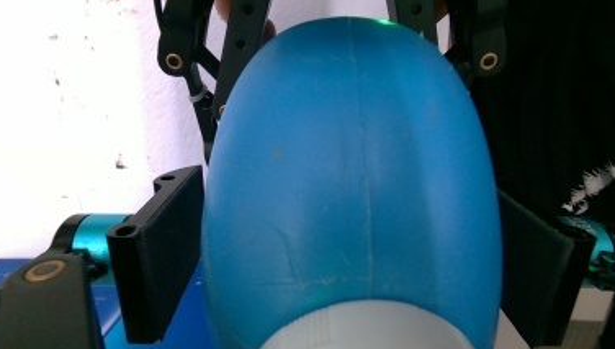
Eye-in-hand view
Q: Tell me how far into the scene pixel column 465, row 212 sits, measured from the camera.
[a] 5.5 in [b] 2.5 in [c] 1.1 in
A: b
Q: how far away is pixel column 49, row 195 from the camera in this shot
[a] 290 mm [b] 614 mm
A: a
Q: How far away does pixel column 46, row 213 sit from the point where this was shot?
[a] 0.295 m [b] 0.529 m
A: a
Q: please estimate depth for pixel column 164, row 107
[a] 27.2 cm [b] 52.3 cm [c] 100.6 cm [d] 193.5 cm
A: a
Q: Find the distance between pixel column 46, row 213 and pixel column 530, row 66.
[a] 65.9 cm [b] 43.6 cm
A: b
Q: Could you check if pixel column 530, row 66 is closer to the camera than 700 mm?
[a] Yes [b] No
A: a
